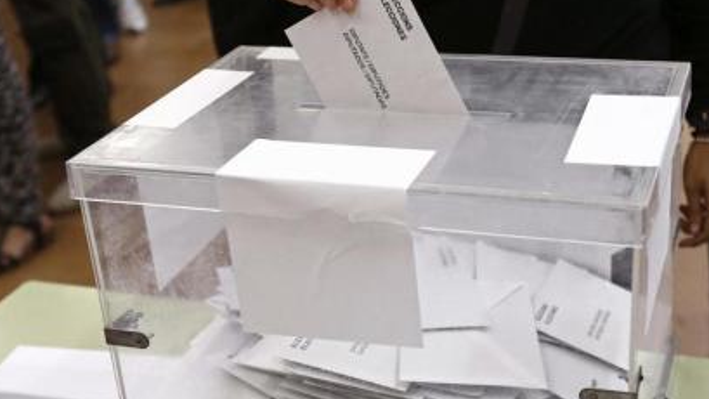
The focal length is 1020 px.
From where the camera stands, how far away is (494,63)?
91 centimetres

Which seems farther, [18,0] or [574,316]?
[18,0]

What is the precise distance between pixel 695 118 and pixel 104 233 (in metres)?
0.71

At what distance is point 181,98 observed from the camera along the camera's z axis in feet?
2.82

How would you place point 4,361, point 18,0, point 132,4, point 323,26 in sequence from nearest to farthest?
point 323,26, point 4,361, point 18,0, point 132,4

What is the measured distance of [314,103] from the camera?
2.73 ft

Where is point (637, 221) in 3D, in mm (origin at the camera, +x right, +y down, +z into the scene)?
(170, 13, 613)

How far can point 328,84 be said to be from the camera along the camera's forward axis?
798 millimetres

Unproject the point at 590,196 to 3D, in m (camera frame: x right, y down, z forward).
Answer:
(0.15, 0.00, 0.63)

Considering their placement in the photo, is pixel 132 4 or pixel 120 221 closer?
pixel 120 221

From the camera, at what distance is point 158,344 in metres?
0.85

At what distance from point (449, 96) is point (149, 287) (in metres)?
0.29

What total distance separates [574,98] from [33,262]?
83.9 inches

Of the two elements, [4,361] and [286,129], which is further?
[4,361]

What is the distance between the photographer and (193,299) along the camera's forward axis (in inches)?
33.8

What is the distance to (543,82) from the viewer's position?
850mm

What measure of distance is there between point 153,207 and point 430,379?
0.24m

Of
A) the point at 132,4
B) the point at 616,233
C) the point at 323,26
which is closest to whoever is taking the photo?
the point at 616,233

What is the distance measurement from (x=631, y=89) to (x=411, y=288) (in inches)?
10.2

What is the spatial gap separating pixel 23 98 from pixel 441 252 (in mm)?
1974

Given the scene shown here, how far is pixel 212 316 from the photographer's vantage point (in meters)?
0.86

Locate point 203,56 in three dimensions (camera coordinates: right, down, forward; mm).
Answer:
(-617, -586, 4212)

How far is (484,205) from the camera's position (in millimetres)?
649
